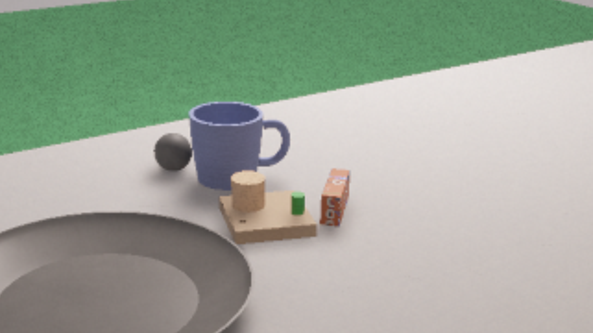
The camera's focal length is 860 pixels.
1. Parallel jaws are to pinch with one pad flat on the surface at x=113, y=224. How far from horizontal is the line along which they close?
approximately 62 degrees
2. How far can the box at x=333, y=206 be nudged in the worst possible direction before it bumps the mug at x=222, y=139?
approximately 6.5cm
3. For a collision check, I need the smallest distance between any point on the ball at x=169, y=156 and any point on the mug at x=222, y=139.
approximately 0.8cm
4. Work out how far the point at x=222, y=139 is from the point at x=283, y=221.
approximately 12.3cm
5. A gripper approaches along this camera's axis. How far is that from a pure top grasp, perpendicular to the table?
approximately 68 degrees
